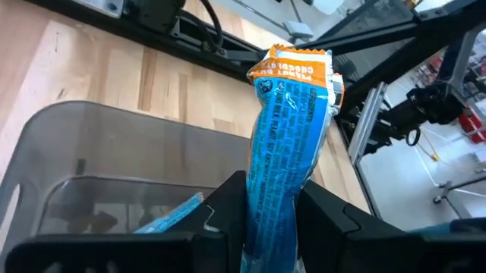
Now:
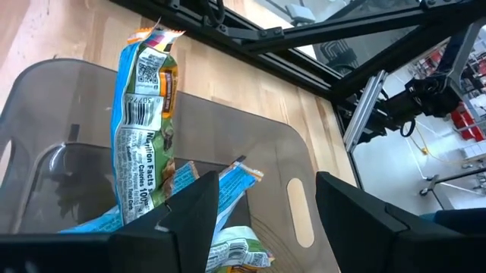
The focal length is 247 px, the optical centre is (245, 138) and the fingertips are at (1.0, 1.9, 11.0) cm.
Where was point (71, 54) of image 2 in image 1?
[77, 87]
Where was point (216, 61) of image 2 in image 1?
[216, 83]
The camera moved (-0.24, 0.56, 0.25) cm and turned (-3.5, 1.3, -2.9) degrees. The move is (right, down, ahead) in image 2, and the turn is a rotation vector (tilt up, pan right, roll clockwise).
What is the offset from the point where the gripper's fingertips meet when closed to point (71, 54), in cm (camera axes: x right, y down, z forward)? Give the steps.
Same point in image 1: (77, 87)
Lens distortion: small
Corrected for the turn = (77, 87) rotated by (3.5, -1.3, 2.9) degrees = (69, 61)
Shift in y = 61 - 54 = 7 px, too small to triangulate
Estimated depth ≈ 20.9 cm
Right of the camera ≈ -15.0 cm
Down from the camera ≈ -7.2 cm
Offset = (right, down, depth) - fingertips = (-15.0, -7.2, 20.9) - (1.0, 1.9, 11.0) = (-16.0, -9.1, 9.9) cm
Would the fingertips close on that exact spot? no
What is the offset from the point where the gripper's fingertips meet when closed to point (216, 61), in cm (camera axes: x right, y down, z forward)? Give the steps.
Same point in image 1: (216, 83)
Lens distortion: small
Corrected for the turn = (216, 83) rotated by (3.5, -1.3, 2.9) degrees = (213, 65)
Shift in y = 65 - 61 = 4 px, too small to triangulate
Estimated depth ≈ 32.4 cm
Right of the camera ≈ -3.8 cm
Down from the camera ≈ -10.3 cm
Offset = (right, down, depth) - fingertips = (-3.8, -10.3, 32.4) - (1.0, 1.9, 11.0) = (-4.8, -12.2, 21.4) cm
Would the fingertips close on that exact spot? no
